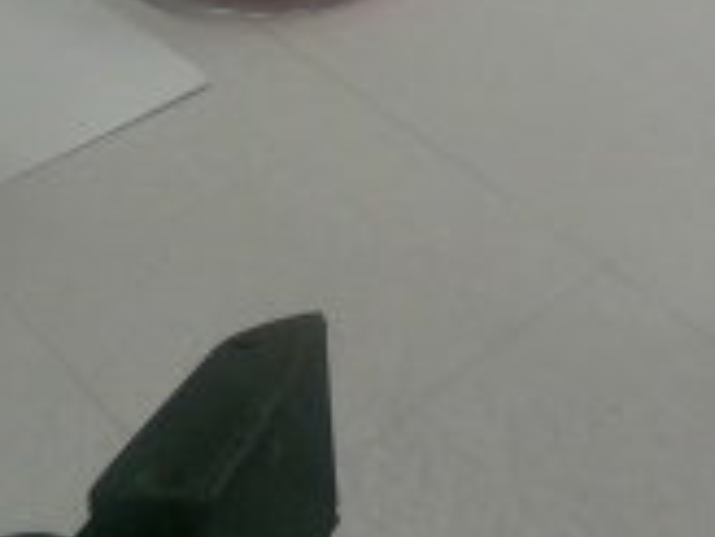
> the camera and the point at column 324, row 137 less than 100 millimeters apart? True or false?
False.
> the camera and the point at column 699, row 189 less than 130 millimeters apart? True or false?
False.
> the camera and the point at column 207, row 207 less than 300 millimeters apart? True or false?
True.
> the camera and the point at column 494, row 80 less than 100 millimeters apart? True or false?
False.
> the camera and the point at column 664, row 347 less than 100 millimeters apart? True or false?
False.
